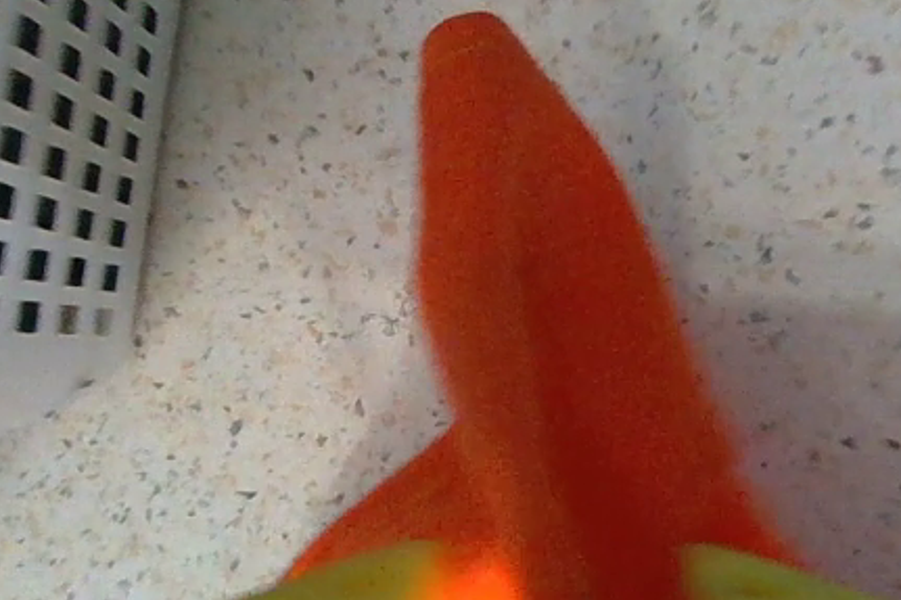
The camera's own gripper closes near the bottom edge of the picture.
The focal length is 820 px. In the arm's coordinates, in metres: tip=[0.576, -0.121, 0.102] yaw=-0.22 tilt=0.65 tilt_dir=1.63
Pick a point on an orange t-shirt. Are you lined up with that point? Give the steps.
Orange t-shirt: at (525, 270)
Going straight down, the gripper lands at: (624, 519)
Error right in the image ≈ -0.021 m
Error up in the image ≈ 0.049 m
Image right, in the arm's axes = (cos(yaw), sin(yaw)) = (cos(-0.22), sin(-0.22)) = (0.976, -0.218)
Image up, in the arm's axes = (-sin(yaw), cos(yaw)) = (0.218, 0.976)
Move = error right × image right + error up × image up = -0.021 × (0.976, -0.218) + 0.049 × (0.218, 0.976) = (-0.010, 0.052) m
Target = tip + move = (0.576, -0.121) + (-0.010, 0.052) = (0.566, -0.069) m
Distance to move = √((-0.010)² + 0.052²) = 0.053 m
Lined up (within 0.02 m)? 0.053 ≥ 0.02, so no
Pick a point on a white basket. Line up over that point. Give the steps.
White basket: at (1, 63)
Going straight down, the gripper lands at: (624, 519)
Error right in the image ≈ -0.108 m
Error up in the image ≈ 0.083 m
Image right, in the arm's axes = (cos(yaw), sin(yaw)) = (cos(-0.22), sin(-0.22)) = (0.976, -0.218)
Image up, in the arm's axes = (-sin(yaw), cos(yaw)) = (0.218, 0.976)
Move = error right × image right + error up × image up = -0.108 × (0.976, -0.218) + 0.083 × (0.218, 0.976) = (-0.087, 0.105) m
Target = tip + move = (0.576, -0.121) + (-0.087, 0.105) = (0.489, -0.016) m
Distance to move = √((-0.087)² + 0.105²) = 0.136 m
Lined up before the move (within 0.02 m)? 0.136 ≥ 0.02, so no
